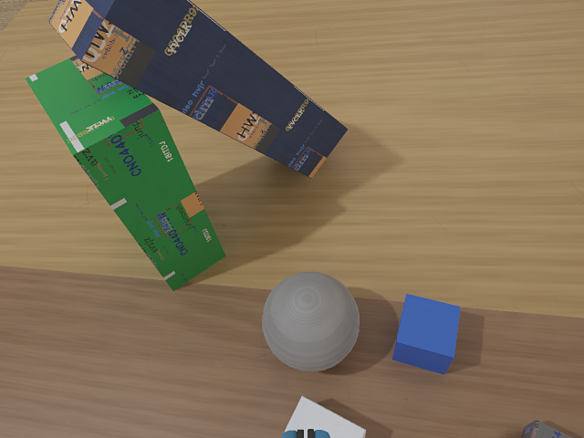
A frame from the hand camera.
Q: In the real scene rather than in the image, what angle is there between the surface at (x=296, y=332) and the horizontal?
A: 37 degrees
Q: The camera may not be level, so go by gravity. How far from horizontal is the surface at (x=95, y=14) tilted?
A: 35 degrees
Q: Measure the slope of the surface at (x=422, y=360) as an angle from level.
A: 90 degrees
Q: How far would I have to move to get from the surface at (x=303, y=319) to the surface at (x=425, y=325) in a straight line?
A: 7.1 centimeters
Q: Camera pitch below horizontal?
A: 53 degrees
